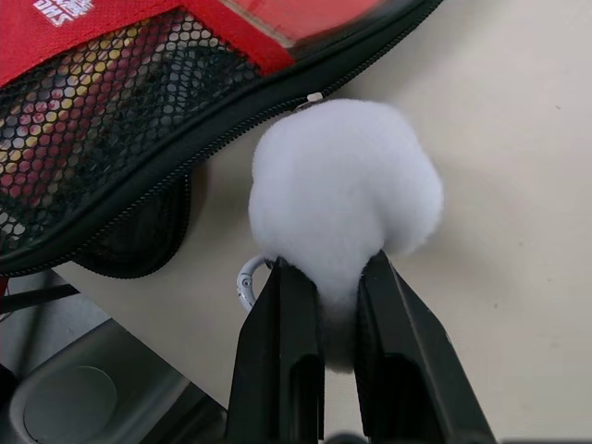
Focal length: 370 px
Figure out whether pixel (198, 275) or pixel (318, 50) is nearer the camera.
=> pixel (318, 50)
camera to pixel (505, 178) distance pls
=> approximately 14.7 cm
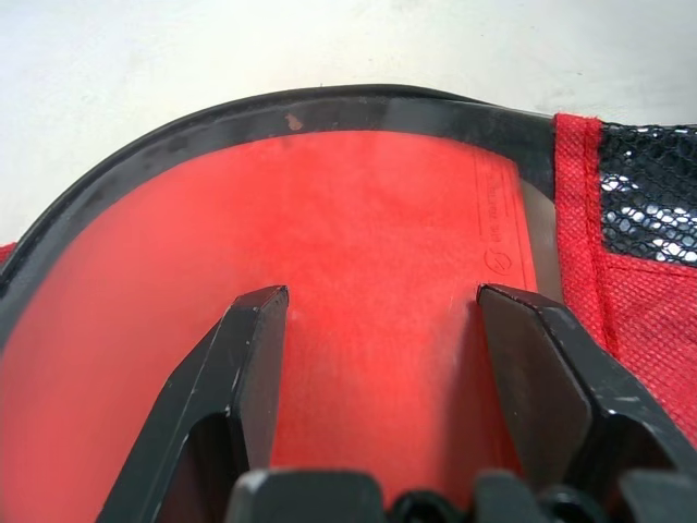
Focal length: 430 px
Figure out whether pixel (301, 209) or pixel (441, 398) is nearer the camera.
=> pixel (441, 398)
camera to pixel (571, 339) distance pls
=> approximately 7.0 cm
